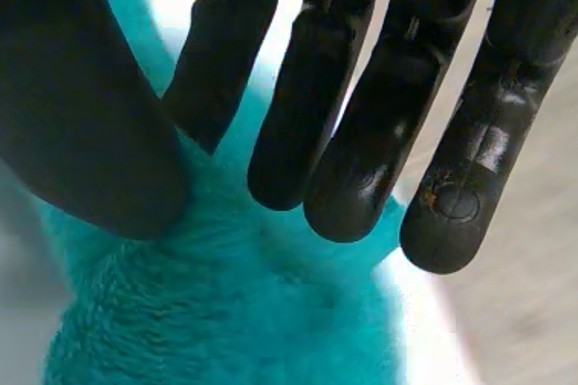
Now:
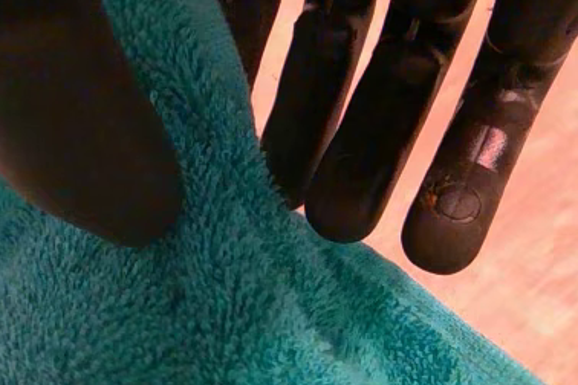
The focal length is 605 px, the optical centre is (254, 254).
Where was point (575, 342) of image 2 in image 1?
out of view
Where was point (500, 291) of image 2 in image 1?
out of view
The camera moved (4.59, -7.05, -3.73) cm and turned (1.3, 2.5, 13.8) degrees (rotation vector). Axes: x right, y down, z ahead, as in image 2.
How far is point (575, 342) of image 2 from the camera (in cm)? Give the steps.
In image 1: out of view, so can't triangulate
Estimated depth ≈ 57.6 cm
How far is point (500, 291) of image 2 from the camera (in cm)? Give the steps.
In image 1: out of view, so can't triangulate
Estimated depth ≈ 60.9 cm
